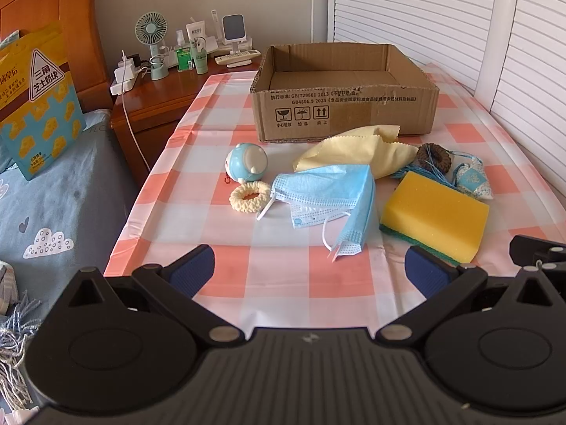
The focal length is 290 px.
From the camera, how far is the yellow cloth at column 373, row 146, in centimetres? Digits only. 31.6
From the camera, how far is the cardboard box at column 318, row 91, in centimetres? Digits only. 34.9
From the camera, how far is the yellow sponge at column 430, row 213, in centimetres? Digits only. 25.5
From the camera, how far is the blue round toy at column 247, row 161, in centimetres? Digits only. 30.6
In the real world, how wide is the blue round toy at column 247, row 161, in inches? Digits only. 1.7
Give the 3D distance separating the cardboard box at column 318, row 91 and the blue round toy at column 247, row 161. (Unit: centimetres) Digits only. 12.6
